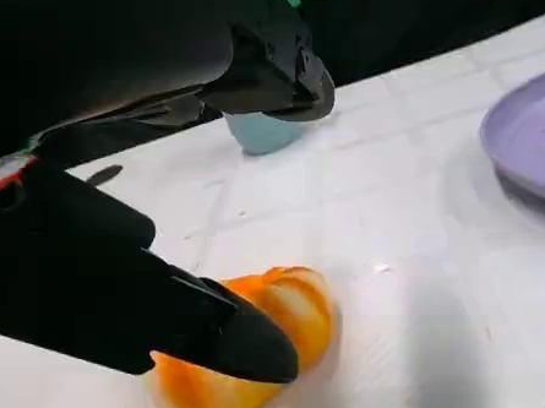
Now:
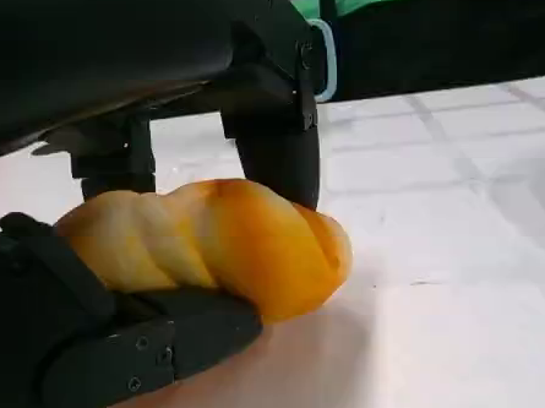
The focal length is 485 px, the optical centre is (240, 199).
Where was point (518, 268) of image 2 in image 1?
[447, 248]
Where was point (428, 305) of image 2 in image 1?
[387, 285]
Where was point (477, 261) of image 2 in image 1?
[422, 246]
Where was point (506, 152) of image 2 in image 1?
[456, 135]
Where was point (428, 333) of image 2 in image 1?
[386, 306]
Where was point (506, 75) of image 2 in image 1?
[482, 17]
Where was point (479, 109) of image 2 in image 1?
[442, 85]
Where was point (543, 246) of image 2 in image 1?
[466, 227]
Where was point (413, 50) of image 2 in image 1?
[391, 12]
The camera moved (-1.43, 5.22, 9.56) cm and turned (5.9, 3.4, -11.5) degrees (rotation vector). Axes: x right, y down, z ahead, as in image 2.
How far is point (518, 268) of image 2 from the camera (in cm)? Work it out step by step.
Same point in image 1: (447, 248)
Lens distortion: small
Without the rotation = (447, 248) rotated by (-5.9, -3.4, 11.5) degrees = (399, 335)
Disparity in x = 399 - 518 = -119 px
Pixels from centre = 399 - 240 = 159 px
Depth = (focal length * move right - pixels from centre * move ahead) / disparity = (485 * (-1.43) - 159 * 9.56) / (-119) = (-693.55 - 1520.04) / (-119) = -2213.59 / (-119) = 18.6 cm
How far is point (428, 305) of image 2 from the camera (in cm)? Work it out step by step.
Same point in image 1: (387, 285)
Lens distortion: small
Without the rotation = (387, 285) rotated by (-5.9, -3.4, 11.5) degrees = (335, 361)
Disparity in x = 335 - 428 = -93 px
Pixels from centre = 335 - 240 = 95 px
Depth = (focal length * move right - pixels from centre * move ahead) / disparity = (485 * (-1.43) - 95 * 9.56) / (-93) = (-693.55 - 908.2) / (-93) = -1601.75 / (-93) = 17.2 cm
